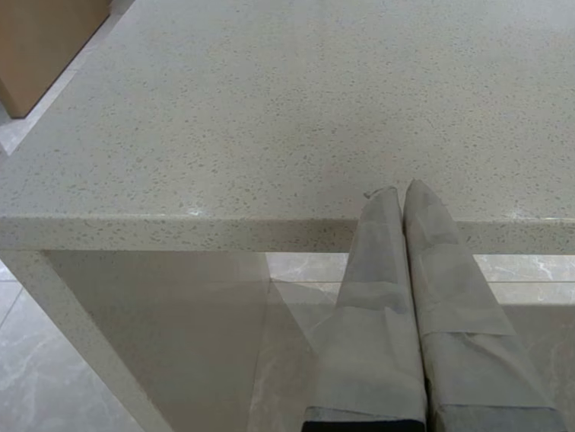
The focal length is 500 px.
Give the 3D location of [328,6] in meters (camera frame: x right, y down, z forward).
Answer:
(0.055, -0.271, 0.647)

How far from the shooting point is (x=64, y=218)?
40.7 centimetres

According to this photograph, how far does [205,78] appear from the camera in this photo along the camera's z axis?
53.7 cm

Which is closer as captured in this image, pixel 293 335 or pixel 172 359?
pixel 172 359

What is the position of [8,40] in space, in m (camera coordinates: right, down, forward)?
(-1.073, -0.684, 2.105)

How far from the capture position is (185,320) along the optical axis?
763 mm

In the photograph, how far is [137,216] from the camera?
39.7 centimetres

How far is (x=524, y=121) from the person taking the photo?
1.446 feet

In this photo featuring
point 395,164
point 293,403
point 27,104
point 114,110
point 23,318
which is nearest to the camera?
point 395,164

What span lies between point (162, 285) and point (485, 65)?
484 mm

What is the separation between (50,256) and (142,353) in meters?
0.214

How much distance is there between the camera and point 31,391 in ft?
4.306

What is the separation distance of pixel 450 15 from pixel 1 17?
2.013 metres

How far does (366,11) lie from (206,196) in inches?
14.81

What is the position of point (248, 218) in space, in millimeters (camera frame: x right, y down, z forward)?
(-28, 2, 383)

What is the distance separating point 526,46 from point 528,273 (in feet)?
3.070

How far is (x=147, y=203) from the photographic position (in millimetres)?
404

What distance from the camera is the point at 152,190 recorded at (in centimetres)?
41.5

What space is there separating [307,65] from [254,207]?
0.221m

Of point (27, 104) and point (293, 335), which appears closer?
point (293, 335)

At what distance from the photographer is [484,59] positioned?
0.525 meters

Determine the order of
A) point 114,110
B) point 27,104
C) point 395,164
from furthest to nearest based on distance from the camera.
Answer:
1. point 27,104
2. point 114,110
3. point 395,164

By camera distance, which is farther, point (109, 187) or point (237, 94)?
point (237, 94)
